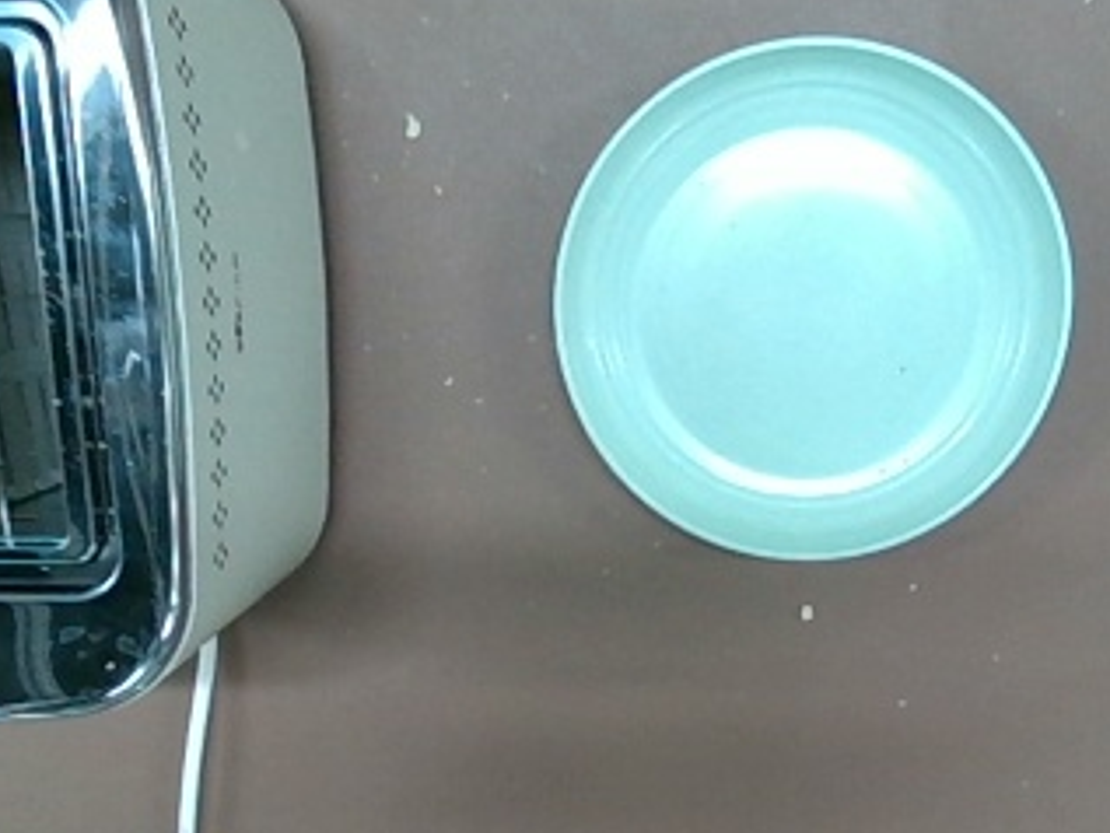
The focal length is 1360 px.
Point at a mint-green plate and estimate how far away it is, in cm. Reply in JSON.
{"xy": [817, 246], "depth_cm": 53.1}
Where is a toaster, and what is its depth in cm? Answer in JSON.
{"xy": [61, 89], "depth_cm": 35.9}
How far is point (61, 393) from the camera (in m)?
0.38
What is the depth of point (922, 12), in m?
0.51
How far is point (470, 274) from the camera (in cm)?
54.6
